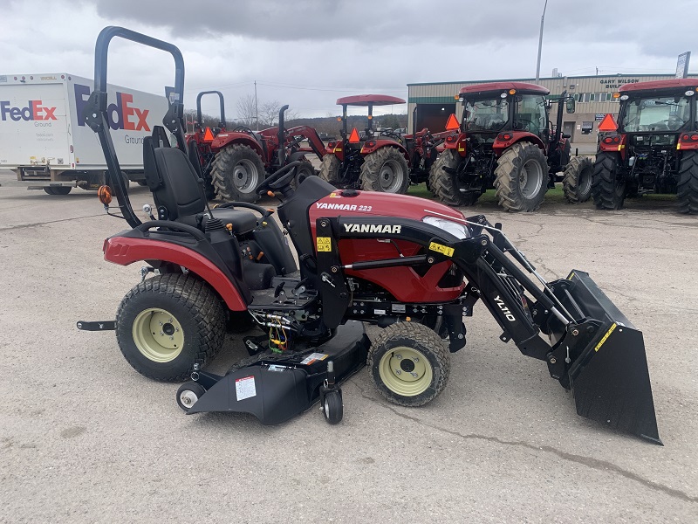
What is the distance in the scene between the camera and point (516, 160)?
9.69 metres

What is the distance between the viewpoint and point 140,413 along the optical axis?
3.09 m

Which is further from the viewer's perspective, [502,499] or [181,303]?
[181,303]

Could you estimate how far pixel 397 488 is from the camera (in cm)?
242

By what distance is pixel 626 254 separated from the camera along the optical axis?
6723mm

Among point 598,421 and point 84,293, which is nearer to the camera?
point 598,421

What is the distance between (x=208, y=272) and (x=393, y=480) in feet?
5.47

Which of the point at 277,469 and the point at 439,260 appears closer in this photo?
the point at 277,469

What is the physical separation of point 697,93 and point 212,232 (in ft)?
32.4

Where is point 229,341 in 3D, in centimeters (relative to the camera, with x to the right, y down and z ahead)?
(-95, 63, 416)

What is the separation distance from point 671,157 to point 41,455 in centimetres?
1099

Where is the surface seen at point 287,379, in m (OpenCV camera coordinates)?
(-0.35, 0.66, 2.96)

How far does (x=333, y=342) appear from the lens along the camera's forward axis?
3758mm

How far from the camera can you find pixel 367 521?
7.26 ft

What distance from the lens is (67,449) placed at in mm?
2732

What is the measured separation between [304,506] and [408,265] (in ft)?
4.66

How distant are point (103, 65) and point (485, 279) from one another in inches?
107

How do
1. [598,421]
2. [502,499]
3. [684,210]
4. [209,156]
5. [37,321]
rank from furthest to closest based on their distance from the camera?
[209,156]
[684,210]
[37,321]
[598,421]
[502,499]

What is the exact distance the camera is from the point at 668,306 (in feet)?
15.7

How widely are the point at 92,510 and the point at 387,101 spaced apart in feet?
38.1

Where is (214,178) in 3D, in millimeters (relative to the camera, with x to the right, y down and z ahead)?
(-2800, -1731, 10922)

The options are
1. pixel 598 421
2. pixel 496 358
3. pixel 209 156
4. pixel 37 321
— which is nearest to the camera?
pixel 598 421

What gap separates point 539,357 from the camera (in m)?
3.01
